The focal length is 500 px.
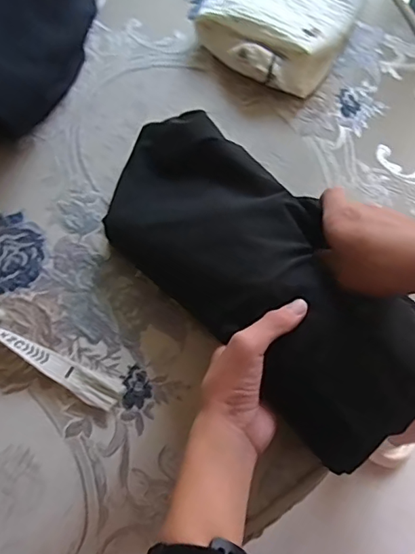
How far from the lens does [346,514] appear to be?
80.3 cm

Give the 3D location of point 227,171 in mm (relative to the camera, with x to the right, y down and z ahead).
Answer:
(16, -86, 438)

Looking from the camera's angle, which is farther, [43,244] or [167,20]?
[167,20]

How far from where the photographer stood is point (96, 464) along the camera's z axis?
1.246 feet

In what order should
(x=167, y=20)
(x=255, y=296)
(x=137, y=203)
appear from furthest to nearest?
(x=167, y=20) > (x=137, y=203) > (x=255, y=296)

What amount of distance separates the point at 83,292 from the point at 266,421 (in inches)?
7.54

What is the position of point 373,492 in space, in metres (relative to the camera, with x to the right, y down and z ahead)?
(0.280, 0.366, 0.812)

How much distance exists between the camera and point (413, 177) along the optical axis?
0.506 m

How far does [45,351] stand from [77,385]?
4.1cm

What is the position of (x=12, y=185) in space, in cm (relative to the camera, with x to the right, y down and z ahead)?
(-18.2, -8.2, 47.4)

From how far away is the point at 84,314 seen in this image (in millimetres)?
422

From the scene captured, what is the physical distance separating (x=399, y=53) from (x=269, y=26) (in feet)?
0.538

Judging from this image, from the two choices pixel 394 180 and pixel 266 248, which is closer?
pixel 266 248

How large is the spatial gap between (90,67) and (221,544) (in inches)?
18.18

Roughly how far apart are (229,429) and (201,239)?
150 millimetres

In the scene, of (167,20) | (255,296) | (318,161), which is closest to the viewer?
(255,296)

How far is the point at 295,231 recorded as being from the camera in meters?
0.418

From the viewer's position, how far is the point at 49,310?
0.423 meters

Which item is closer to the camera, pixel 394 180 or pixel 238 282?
pixel 238 282

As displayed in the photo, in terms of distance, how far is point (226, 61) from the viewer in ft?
1.722

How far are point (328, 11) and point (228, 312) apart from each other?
356 millimetres

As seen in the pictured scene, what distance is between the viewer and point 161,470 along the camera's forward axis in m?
0.384

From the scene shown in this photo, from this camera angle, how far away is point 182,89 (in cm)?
51.9
